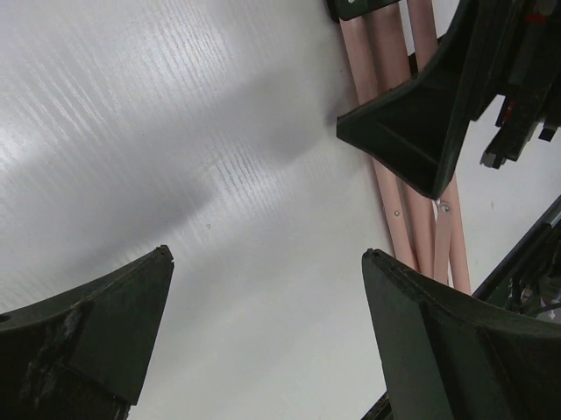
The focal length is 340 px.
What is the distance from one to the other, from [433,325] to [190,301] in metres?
0.16

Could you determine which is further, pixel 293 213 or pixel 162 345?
pixel 293 213

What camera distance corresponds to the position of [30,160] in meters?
0.15

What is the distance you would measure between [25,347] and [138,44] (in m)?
0.15

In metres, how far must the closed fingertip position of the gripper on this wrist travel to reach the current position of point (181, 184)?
0.08

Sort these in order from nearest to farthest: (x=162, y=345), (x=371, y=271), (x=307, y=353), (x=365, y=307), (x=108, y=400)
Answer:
(x=108, y=400) → (x=371, y=271) → (x=162, y=345) → (x=307, y=353) → (x=365, y=307)

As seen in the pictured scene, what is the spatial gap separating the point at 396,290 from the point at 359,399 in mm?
270

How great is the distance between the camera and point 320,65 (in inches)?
8.88

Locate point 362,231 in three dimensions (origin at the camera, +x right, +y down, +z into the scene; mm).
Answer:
(65, 14, 279)

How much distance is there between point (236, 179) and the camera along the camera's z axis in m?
0.21

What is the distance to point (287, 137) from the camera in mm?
225

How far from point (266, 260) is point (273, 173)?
5.9 centimetres

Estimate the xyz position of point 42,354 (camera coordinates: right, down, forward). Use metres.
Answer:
(-0.049, 0.028, 0.068)

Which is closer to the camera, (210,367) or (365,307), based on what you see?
(210,367)

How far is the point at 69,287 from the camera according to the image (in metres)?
0.17

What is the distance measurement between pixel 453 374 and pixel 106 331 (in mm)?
88

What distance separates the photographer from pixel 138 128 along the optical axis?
0.578 ft

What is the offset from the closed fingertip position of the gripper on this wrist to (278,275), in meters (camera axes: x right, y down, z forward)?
(0.003, 0.024, 0.094)

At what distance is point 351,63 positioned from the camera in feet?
0.73

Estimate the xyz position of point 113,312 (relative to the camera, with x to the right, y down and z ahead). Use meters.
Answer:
(-0.048, 0.028, 0.097)

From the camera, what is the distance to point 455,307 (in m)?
0.08

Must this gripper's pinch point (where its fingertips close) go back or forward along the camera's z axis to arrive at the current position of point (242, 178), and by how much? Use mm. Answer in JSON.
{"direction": "forward", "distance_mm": 64}

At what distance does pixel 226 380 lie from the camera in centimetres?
23.9

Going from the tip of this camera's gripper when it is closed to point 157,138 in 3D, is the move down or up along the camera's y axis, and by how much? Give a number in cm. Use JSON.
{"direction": "up", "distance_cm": 5.9}

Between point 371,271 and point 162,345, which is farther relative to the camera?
point 162,345

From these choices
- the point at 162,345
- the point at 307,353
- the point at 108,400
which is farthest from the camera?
the point at 307,353

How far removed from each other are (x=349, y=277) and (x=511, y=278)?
294mm
